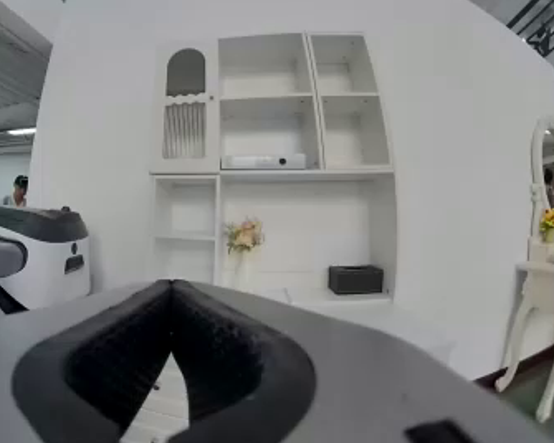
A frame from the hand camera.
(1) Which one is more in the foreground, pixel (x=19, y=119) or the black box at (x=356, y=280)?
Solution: The black box at (x=356, y=280).
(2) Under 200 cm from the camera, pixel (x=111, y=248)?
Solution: Yes.
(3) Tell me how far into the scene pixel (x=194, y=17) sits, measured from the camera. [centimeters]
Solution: 109.4 cm.
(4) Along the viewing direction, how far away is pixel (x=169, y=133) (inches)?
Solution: 36.1 in.
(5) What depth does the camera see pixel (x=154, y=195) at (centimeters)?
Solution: 92.4 cm.
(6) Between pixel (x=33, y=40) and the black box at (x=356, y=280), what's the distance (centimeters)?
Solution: 259.6 cm.
